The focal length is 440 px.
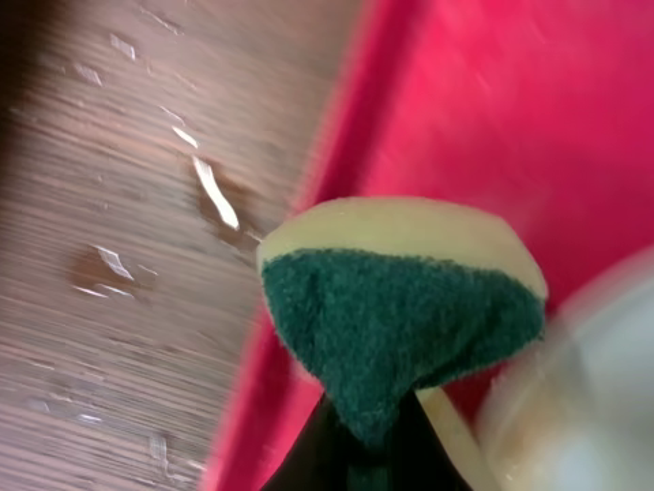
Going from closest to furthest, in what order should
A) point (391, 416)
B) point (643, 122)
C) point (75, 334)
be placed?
point (391, 416)
point (643, 122)
point (75, 334)

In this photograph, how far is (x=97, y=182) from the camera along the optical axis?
15.7 cm

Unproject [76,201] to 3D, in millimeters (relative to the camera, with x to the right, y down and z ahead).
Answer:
(-84, -15, 158)

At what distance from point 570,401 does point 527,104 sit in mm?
95

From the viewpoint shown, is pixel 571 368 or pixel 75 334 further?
pixel 75 334

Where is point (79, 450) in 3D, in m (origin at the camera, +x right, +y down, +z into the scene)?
(-0.082, 0.069, 0.155)

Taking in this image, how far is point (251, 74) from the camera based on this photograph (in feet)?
0.495

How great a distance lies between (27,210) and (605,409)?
20.1 centimetres

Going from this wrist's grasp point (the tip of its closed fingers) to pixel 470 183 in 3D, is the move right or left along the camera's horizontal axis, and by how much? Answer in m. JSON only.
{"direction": "right", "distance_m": 0.037}

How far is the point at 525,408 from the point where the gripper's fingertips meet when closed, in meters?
0.068

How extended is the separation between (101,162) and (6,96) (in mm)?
42

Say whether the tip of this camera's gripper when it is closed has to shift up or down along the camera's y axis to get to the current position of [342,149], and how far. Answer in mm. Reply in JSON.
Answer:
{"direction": "up", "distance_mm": 65}

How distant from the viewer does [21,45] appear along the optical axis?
163 mm

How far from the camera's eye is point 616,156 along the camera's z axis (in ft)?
0.428

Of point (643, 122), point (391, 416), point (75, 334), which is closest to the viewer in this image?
point (391, 416)

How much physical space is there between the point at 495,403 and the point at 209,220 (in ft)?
0.360

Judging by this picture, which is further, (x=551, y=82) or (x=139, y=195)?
(x=139, y=195)

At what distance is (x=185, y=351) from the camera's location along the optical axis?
0.151 metres

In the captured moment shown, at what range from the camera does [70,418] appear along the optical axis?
156 mm

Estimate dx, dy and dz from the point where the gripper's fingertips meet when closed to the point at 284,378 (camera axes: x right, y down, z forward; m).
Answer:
(-0.022, 0.009, 0.050)

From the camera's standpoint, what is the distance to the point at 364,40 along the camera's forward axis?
144 mm

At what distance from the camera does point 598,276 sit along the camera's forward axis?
0.428 feet

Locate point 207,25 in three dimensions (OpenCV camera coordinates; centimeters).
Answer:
(-4.0, -7.5, 15.4)

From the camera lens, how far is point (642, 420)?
12.7 cm

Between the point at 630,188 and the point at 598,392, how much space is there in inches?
2.54

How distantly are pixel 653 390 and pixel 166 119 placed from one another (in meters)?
0.180
